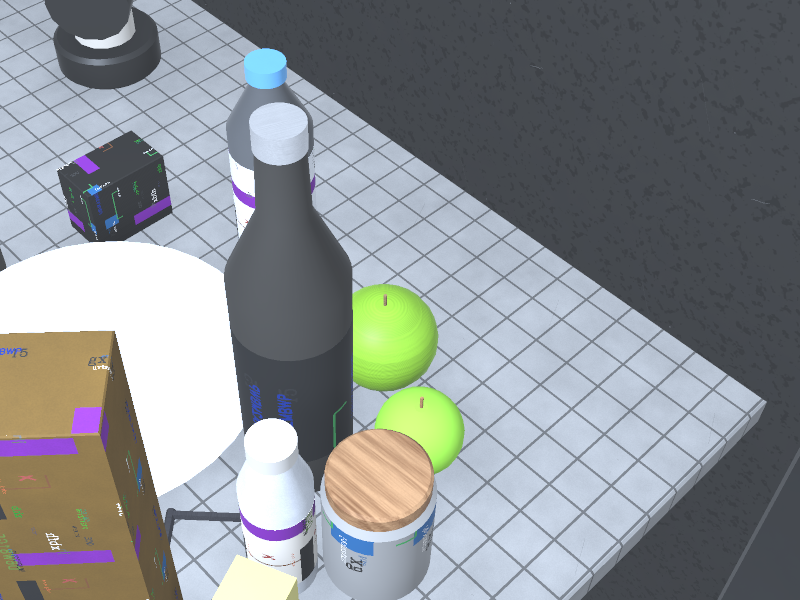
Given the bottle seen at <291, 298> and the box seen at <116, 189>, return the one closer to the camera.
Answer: bottle
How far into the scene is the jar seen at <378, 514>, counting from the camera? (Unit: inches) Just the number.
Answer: 25.2
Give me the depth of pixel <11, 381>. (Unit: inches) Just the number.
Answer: 18.6
